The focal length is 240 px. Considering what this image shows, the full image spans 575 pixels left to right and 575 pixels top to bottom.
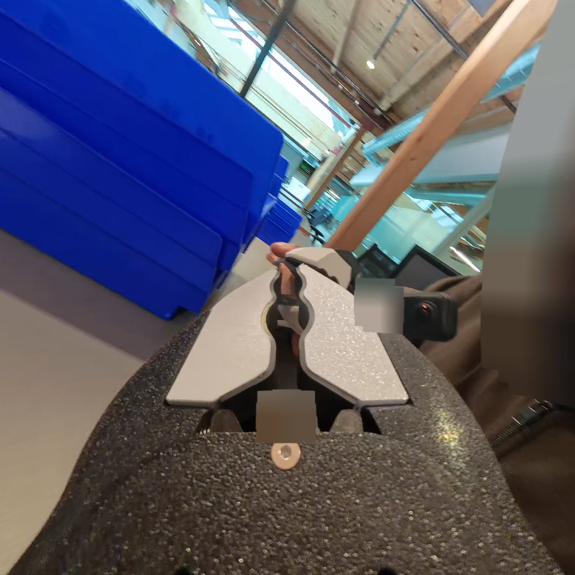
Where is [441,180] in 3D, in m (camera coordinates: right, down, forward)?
(2.451, -1.692, 3.818)

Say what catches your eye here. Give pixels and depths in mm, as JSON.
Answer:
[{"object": "grey desk", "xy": [60, 336], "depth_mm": 157}]

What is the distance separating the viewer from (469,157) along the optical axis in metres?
3.394

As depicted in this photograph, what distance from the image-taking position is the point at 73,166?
6.39 inches

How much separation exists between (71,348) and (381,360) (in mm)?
186

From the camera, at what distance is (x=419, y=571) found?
0.036 meters

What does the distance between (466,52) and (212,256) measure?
4.257m

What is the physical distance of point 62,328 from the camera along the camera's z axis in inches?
6.37

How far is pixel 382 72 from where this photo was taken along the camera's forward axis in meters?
4.357

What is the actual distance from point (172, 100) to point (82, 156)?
71mm

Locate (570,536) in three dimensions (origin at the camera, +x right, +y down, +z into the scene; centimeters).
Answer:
(22.1, 19.3, 18.7)

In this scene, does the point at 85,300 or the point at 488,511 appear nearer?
the point at 488,511

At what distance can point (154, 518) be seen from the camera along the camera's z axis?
41 mm

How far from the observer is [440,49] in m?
2.873

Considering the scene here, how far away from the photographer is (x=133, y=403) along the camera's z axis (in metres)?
0.063

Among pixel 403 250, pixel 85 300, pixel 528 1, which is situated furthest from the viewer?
pixel 403 250

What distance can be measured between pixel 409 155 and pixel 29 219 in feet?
5.995

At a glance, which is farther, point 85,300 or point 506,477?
point 506,477
